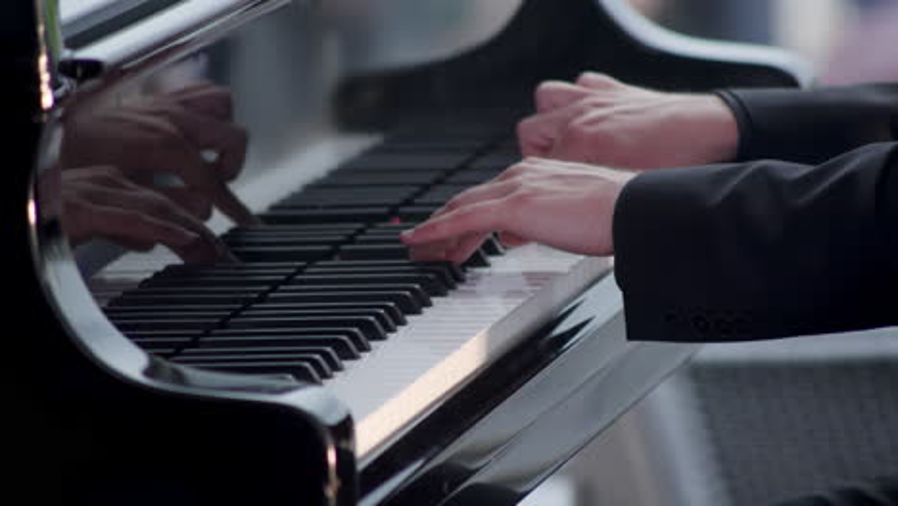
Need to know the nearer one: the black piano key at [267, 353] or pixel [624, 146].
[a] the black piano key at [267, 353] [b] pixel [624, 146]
[a] the black piano key at [267, 353]
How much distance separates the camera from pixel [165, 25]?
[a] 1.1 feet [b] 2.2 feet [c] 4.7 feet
[c] 4.7 feet
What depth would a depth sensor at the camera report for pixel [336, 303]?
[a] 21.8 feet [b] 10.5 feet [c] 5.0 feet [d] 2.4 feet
[c] 5.0 feet
